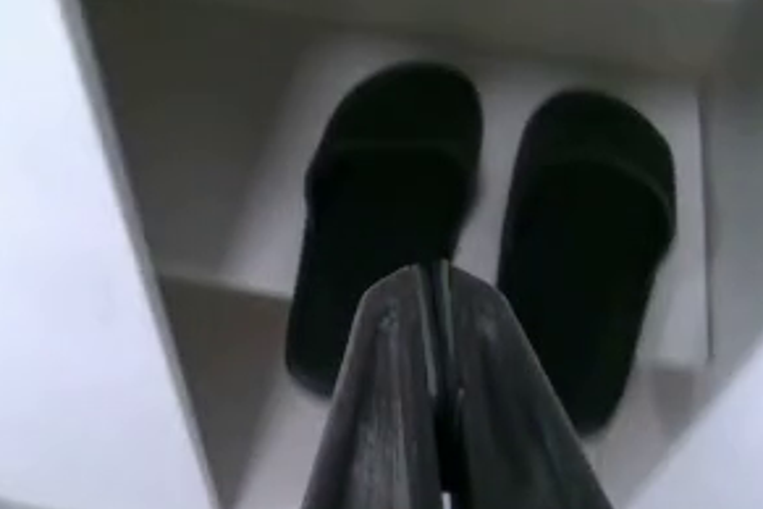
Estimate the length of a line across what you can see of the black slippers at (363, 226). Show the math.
True size ≈ 8.2 cm
Opposite edges: (305, 220), (456, 238)
Apparent size = √((456 - 305)² + (238 - 220)²) = 152 px
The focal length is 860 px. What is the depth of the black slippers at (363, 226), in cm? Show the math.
Depth = focal length × true size / apparent size = 860 × 8.2 / 152 = 46.4 cm
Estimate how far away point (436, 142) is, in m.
0.468
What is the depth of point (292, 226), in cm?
48.5
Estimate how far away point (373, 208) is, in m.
0.467
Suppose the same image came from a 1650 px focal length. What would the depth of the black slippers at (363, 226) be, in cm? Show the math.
Depth = focal length × true size / apparent size = 1650 × 8.2 / 152 = 89.0 cm
